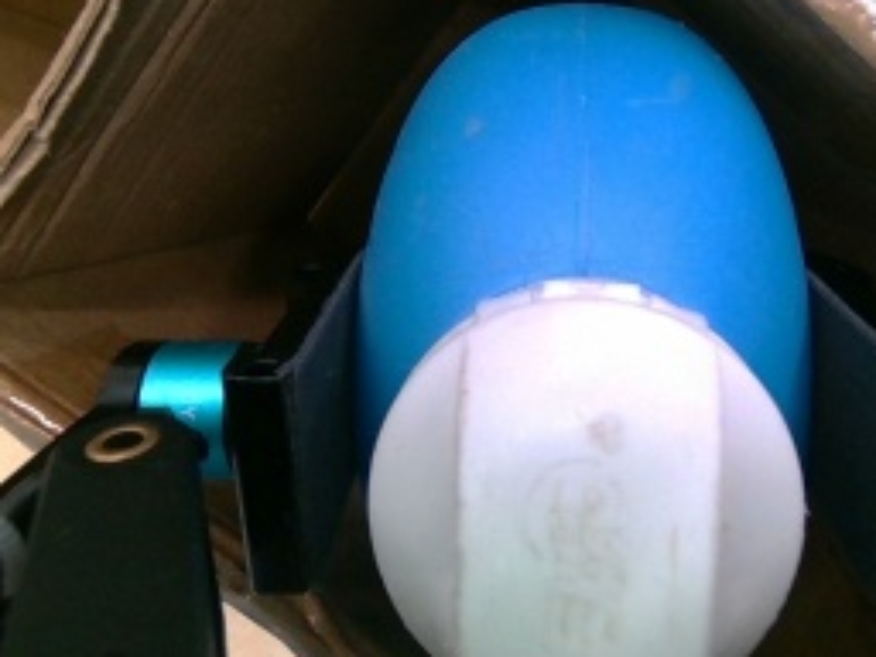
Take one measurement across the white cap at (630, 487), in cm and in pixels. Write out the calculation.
Physical size: about 3.9 cm
Opposite edges: (370, 491), (798, 485)
Size in pixels = sqrt((798 - 370)^2 + (491 - 485)^2) = 428 px
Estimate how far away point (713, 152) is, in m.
0.085
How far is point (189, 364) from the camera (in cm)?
8.0
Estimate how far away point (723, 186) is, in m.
0.083
